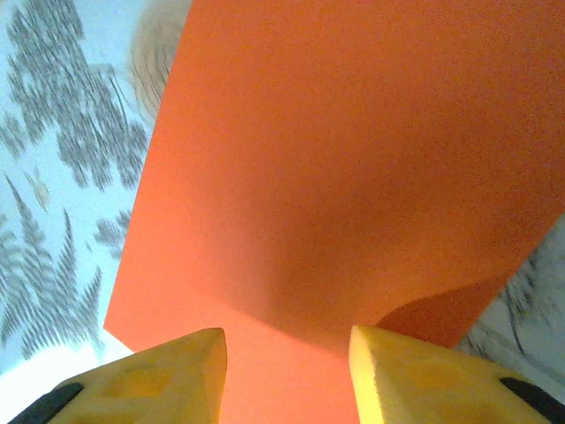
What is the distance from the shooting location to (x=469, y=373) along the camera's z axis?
0.065 meters

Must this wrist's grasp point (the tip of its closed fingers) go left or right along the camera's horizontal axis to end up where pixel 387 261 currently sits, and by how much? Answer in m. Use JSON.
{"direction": "right", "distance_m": 0.024}

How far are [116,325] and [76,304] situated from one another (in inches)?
1.17

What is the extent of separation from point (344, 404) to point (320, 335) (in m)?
0.022

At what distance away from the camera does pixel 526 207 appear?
0.071 metres

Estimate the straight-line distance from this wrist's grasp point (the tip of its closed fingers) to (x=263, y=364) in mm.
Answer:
20

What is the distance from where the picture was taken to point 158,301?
0.122 meters

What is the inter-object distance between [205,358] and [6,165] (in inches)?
5.79

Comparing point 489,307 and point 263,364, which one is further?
point 263,364

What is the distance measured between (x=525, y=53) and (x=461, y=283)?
0.049m

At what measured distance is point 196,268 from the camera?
0.366 ft

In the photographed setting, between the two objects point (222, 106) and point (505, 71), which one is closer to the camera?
point (505, 71)

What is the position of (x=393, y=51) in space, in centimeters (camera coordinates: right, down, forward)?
(2.4, -3.5, 7.6)

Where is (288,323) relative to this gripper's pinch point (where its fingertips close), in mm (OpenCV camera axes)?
(0, -3, 7)

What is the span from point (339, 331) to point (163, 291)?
0.063m

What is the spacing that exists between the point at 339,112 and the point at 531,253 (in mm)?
52

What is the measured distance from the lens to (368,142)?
0.267 feet

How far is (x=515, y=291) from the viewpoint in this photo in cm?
7.5

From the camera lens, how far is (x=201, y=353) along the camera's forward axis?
0.075 m

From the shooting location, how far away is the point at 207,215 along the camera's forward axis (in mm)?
106

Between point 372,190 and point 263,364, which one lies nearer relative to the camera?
point 372,190

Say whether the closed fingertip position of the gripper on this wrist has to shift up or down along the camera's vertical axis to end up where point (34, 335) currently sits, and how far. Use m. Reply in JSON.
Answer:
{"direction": "down", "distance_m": 0.027}

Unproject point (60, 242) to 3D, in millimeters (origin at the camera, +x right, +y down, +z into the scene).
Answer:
(-97, 13, 148)

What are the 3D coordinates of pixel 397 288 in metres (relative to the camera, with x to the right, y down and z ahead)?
(0.028, 0.019, 0.085)

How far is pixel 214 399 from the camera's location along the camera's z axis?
79mm
